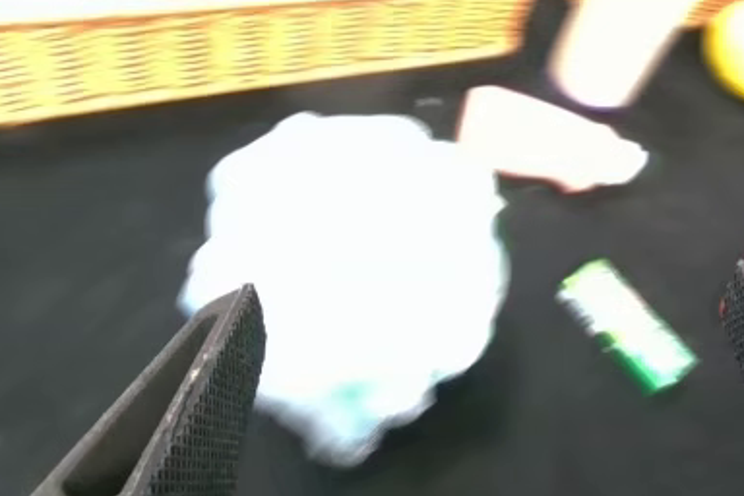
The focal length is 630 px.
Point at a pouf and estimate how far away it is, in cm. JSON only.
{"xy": [359, 262], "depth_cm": 24.4}
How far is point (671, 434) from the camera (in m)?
0.35
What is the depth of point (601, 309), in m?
0.36
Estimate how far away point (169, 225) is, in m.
0.33
